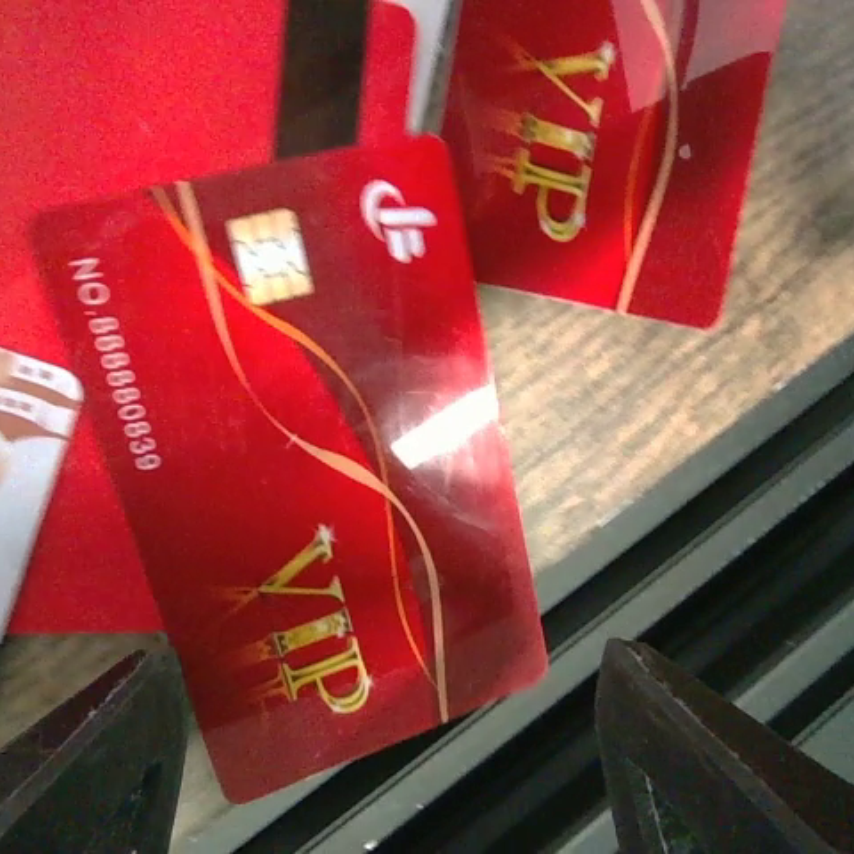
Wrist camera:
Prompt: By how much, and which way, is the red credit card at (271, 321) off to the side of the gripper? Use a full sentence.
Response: The lateral move that lines the hand up with the red credit card at (271, 321) is 1.6 cm left.

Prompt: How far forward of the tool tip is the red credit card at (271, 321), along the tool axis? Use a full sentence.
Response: The axial distance from the jaws to the red credit card at (271, 321) is 1.7 cm.

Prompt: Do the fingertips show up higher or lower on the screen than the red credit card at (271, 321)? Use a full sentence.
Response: In the picture, the fingertips appear lower than the red credit card at (271, 321).

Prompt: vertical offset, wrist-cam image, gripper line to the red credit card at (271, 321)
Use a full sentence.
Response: The up/down offset of the red credit card at (271, 321) from the tool axis, in the tool frame, is 4.6 cm up.

